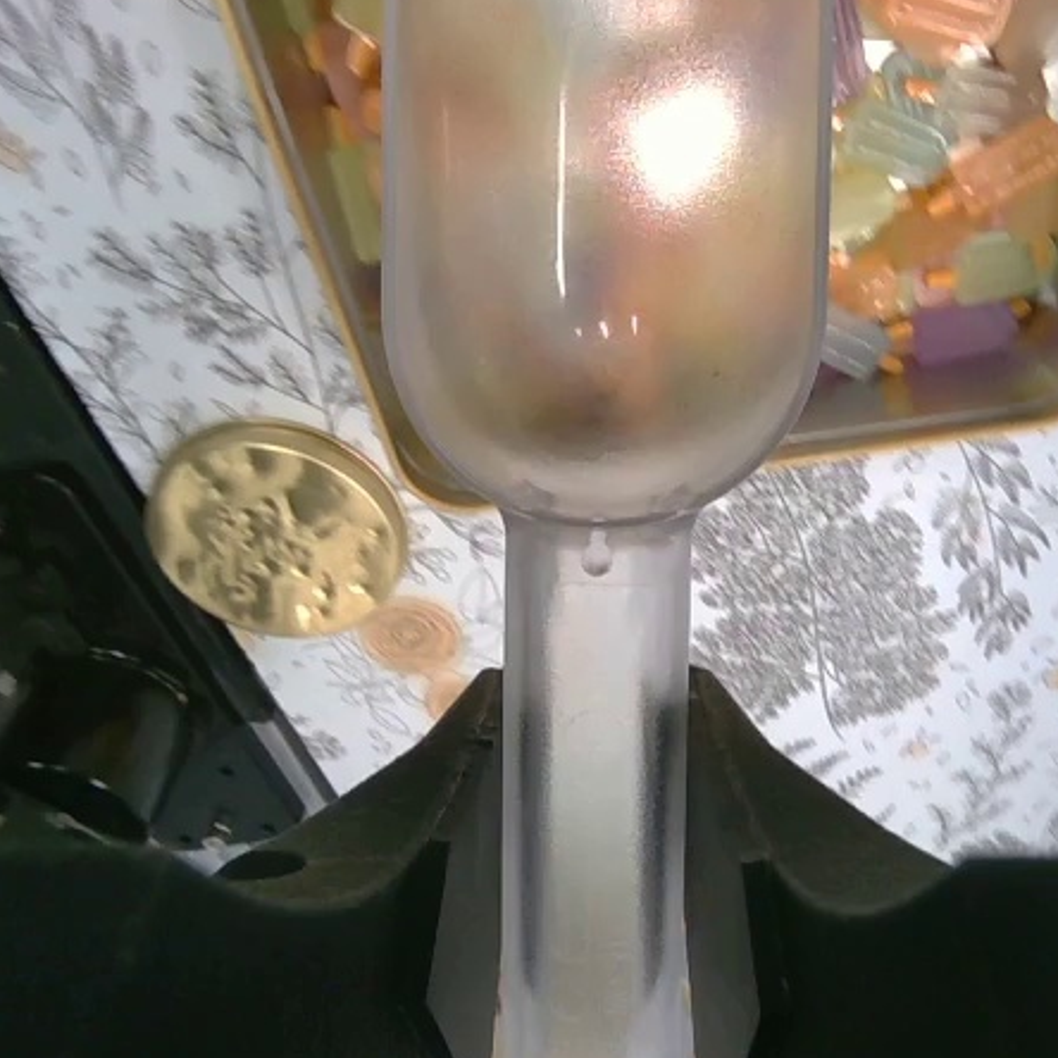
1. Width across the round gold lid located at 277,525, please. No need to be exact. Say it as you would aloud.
Three inches
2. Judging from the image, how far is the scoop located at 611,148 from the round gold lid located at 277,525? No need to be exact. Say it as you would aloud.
Ten inches
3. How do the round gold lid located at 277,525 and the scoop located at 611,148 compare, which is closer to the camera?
The scoop
